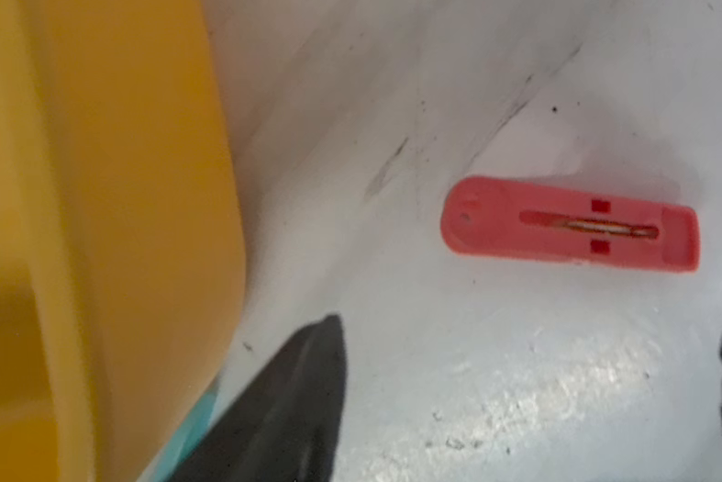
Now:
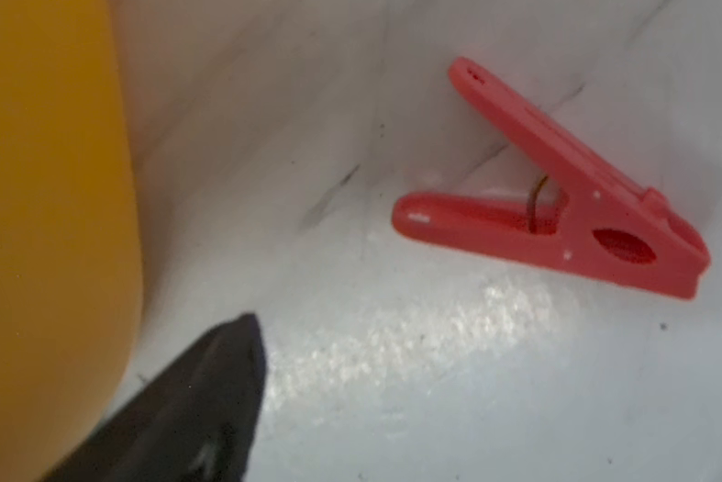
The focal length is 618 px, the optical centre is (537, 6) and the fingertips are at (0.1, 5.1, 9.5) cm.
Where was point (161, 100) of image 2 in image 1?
[249, 105]
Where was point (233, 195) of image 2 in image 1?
[310, 176]
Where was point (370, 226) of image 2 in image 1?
[421, 189]
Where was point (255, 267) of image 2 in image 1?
[332, 236]
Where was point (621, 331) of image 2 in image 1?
[637, 288]
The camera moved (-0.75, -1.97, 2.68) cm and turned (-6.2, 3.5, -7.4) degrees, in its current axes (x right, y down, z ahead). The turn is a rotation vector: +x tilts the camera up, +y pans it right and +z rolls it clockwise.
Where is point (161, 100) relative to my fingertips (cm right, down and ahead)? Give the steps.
In image 1: (249, 105)
Lens distortion: small
Corrected for the turn = (249, 105) rotated by (6.2, -3.5, 7.4) degrees = (198, -2)
Disparity in y = -2 − 100 = -102 px
Pixels from centre = -2 − 6 = -8 px
Depth = (focal length × move down − pixels from centre × move ahead) ÷ disparity = (618 × (-1.97) − (-8) × 2.68) ÷ (-102) = (-1217.46 − (-21.44)) ÷ (-102) = -1196.02 ÷ (-102) = 11.7 cm
Right of the camera = (x − centre x) × depth ÷ focal length = (161 − 537) × 11.7 ÷ 618 = -7.1 cm
Down from the camera = (y − centre y) × depth ÷ focal length = (100 − 6) × 11.7 ÷ 618 = 1.8 cm
From the fingertips = (right, down, depth) − fingertips = (-7.1, 1.8, 11.7) − (0.1, 5.1, 9.5) = (-7.2, -3.3, 2.2) cm
Between the fingers? no
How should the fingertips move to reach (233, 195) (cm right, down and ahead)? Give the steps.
In image 1: (310, 176)
Lens distortion: small
Corrected for the turn = (310, 176) rotated by (6.2, -3.5, 7.4) degrees = (256, 77)
Disparity in y = 77 − 195 = -118 px
Pixels from centre = 77 − 6 = 71 px
Depth = (focal length × move down − pixels from centre × move ahead) ÷ disparity = (618 × (-1.97) − 71 × 2.68) ÷ (-118) = (-1217.46 − 190.28) ÷ (-118) = -1407.74 ÷ (-118) = 11.9 cm
Right of the camera ≈ -5.9 cm
Down from the camera ≈ 3.4 cm
From the fingertips = (right, down, depth) − fingertips = (-5.9, 3.4, 11.9) − (0.1, 5.1, 9.5) = (-6.0, -1.7, 2.4) cm
Between the fingers? no
